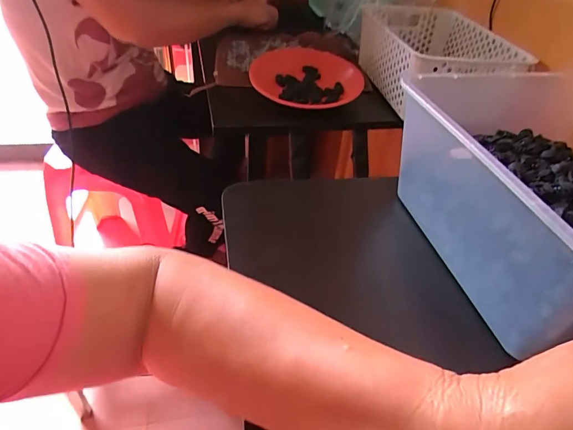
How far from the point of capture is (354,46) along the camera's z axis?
3.119ft

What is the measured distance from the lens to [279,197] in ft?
1.76

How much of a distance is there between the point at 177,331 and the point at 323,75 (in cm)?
62.6

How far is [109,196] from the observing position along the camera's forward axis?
1.39m

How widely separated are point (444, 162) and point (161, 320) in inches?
11.34

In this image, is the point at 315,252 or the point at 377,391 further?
the point at 315,252

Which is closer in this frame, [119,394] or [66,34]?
[66,34]

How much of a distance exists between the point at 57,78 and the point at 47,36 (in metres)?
0.08

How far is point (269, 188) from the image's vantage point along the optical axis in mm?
516

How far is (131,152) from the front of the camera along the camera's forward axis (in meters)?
1.10

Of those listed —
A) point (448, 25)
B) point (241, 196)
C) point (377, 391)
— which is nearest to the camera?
point (377, 391)

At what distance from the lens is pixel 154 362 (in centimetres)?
26.1

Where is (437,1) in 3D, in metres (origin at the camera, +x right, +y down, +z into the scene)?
(0.341, -0.482, 0.903)

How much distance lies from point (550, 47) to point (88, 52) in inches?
34.87

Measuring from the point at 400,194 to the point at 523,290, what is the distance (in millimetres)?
209

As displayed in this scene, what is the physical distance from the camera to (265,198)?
0.54 metres

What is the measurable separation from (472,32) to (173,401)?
108.8 centimetres

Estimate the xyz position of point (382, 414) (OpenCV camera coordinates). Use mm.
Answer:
(45, 94, 189)

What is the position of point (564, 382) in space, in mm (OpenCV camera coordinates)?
(114, 69, 164)

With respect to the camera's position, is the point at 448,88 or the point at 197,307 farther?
the point at 448,88

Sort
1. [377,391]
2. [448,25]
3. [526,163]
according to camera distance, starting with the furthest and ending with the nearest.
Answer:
[448,25], [526,163], [377,391]

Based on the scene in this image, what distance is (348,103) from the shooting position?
0.66 m

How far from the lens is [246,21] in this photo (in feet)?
3.02
